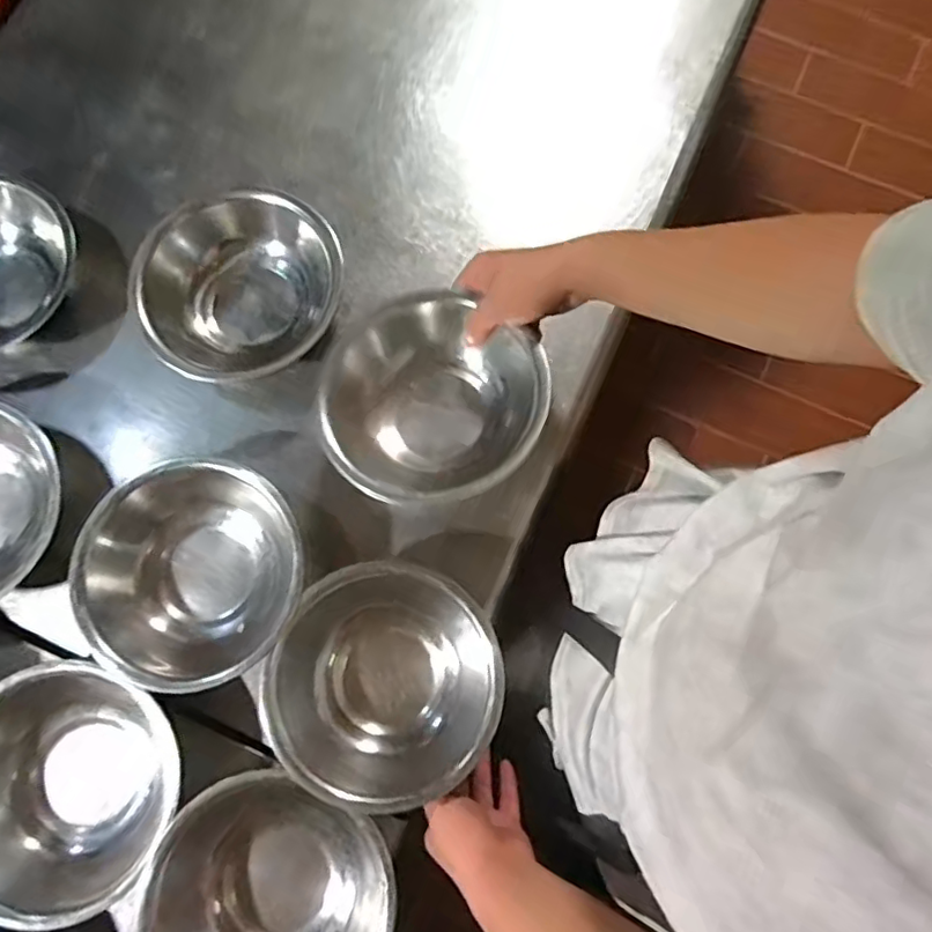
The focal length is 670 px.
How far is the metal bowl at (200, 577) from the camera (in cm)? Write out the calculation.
Opposite edges: (67, 577), (304, 577)
True size: about 21.2 cm
Size in pixels = 304 - 67 = 237 px
Depth = focal length * true size / size in pixels = 670 * 21.2 / 237 = 59.9 cm
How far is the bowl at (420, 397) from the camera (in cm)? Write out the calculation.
Opposite edges: (315, 394), (552, 394)
True size: about 20.6 cm
Size in pixels = 552 - 315 = 237 px
Depth = focal length * true size / size in pixels = 670 * 20.6 / 237 = 58.2 cm
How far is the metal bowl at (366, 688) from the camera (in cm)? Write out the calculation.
Opposite edges: (380, 560), (380, 814)
True size: about 21.7 cm
Size in pixels = 814 - 560 = 254 px
Depth = focal length * true size / size in pixels = 670 * 21.7 / 254 = 57.2 cm
